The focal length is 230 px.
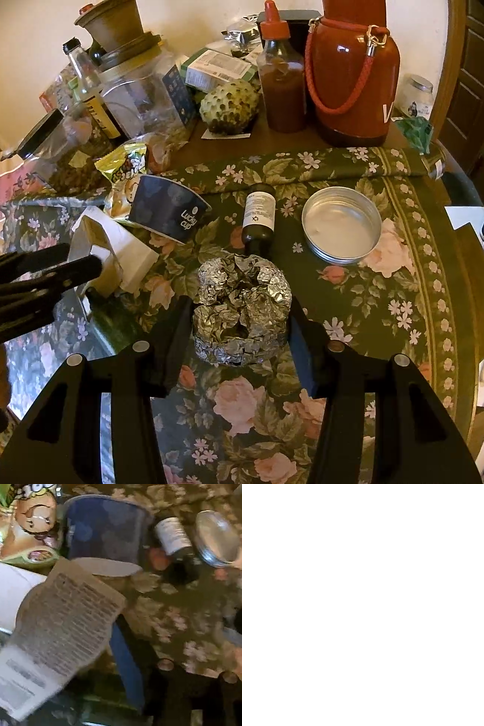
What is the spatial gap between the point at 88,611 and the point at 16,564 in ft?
0.276

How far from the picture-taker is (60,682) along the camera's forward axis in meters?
0.116

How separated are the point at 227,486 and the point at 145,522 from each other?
0.269 meters

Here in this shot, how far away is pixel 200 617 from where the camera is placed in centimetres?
22.8

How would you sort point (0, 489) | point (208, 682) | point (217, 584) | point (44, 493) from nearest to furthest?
point (208, 682) < point (0, 489) < point (44, 493) < point (217, 584)

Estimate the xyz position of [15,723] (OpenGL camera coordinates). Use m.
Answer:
(-0.068, -0.091, -0.142)

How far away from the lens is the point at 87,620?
0.361 ft

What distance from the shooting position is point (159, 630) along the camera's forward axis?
0.206 meters

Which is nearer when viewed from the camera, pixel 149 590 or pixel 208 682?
pixel 208 682

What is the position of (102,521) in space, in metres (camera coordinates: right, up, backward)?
(-0.010, 0.054, -0.144)

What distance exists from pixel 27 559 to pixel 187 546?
0.149m

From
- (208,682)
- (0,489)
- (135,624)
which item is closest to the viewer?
(208,682)

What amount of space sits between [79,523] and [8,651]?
0.095m

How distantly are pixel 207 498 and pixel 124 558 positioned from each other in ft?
0.712

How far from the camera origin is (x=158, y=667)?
0.088m

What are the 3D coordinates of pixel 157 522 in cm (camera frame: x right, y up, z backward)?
(4.2, 8.4, -23.4)

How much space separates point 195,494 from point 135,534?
17.8cm

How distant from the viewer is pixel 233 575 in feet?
0.878

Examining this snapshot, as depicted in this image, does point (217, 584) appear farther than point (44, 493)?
Yes

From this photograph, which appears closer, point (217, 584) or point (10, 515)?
point (10, 515)

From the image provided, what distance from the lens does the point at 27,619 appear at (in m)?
0.104

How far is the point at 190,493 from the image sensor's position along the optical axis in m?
0.271

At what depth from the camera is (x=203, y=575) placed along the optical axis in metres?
0.246
